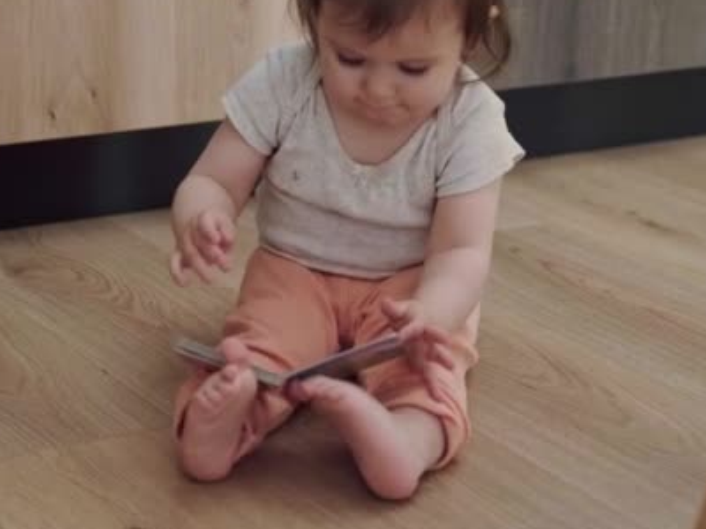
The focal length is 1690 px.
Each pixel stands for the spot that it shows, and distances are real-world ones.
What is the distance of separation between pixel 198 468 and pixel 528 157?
105 cm

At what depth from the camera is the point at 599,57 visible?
84.4 inches

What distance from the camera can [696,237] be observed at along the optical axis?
1951 millimetres

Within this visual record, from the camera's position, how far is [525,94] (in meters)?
2.20

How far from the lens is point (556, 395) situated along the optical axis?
1.49 metres

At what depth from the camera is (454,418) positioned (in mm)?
1334

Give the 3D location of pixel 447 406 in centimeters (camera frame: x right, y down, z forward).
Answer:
(7, 11, 134)

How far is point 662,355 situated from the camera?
1.59 meters

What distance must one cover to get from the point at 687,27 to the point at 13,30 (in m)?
0.92

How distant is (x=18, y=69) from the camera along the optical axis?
1725 mm

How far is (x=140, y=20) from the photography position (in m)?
1.78

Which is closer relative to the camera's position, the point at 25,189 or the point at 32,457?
the point at 32,457

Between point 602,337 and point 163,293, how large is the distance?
441 mm

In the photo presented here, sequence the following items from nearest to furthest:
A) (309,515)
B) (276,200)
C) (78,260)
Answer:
(309,515)
(276,200)
(78,260)

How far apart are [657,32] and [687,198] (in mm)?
231

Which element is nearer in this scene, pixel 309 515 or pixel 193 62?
pixel 309 515

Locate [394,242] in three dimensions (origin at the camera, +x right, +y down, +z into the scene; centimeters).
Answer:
(4, -2, 147)

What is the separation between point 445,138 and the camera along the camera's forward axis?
4.70 ft

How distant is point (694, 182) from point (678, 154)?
0.13m

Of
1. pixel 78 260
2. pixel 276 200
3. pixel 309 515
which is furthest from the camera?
pixel 78 260

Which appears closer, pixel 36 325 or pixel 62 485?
pixel 62 485

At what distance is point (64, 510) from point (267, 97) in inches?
16.5

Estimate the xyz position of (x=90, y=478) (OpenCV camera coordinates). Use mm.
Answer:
(-201, 165, 1299)
